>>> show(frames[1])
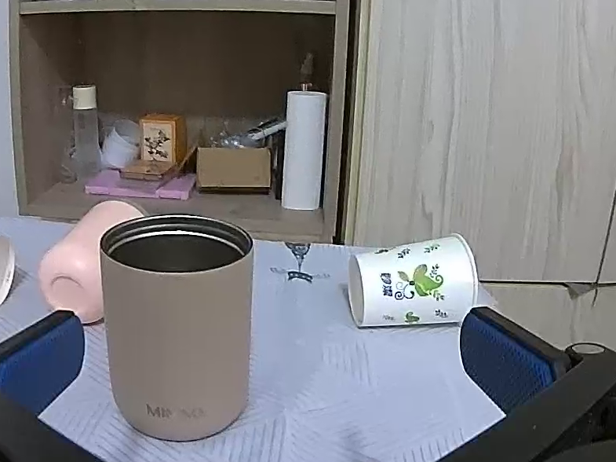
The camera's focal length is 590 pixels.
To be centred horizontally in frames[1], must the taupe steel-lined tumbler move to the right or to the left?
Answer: right
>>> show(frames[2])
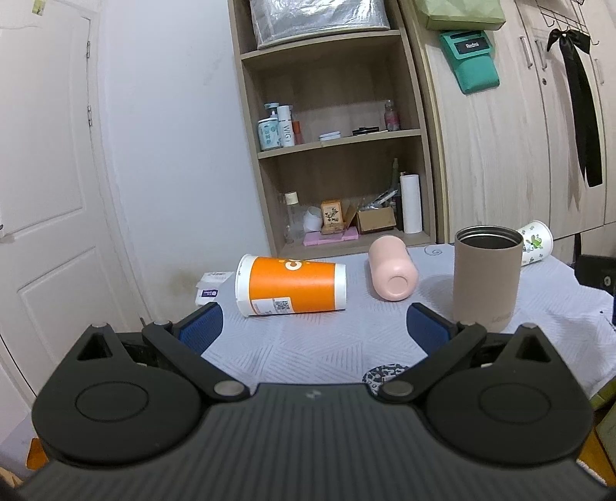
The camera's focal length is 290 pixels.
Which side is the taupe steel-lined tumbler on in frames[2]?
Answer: right
